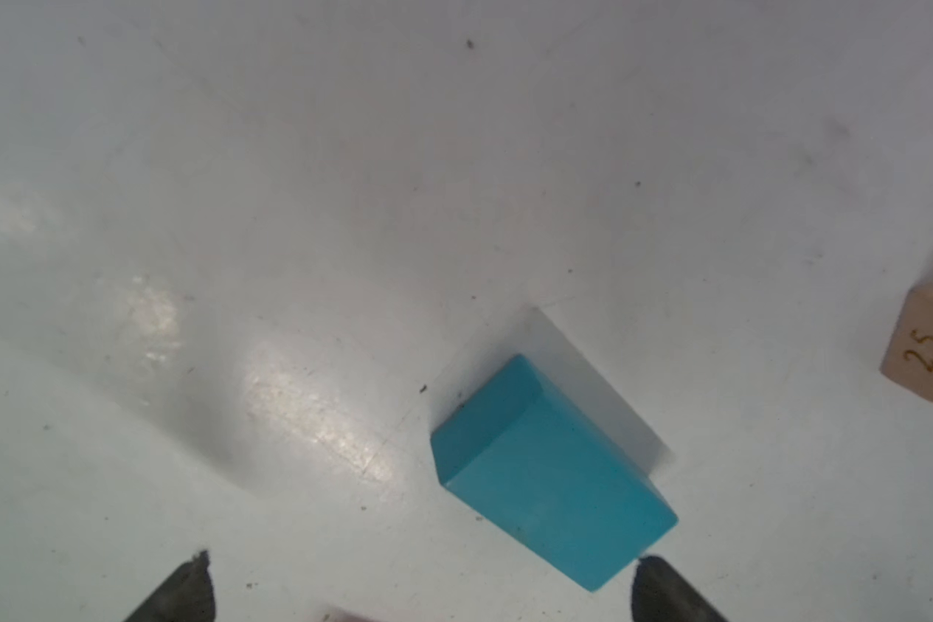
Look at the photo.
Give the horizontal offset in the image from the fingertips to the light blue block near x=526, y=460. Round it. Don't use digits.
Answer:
right: three centimetres
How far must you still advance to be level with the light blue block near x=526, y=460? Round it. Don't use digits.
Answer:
two centimetres
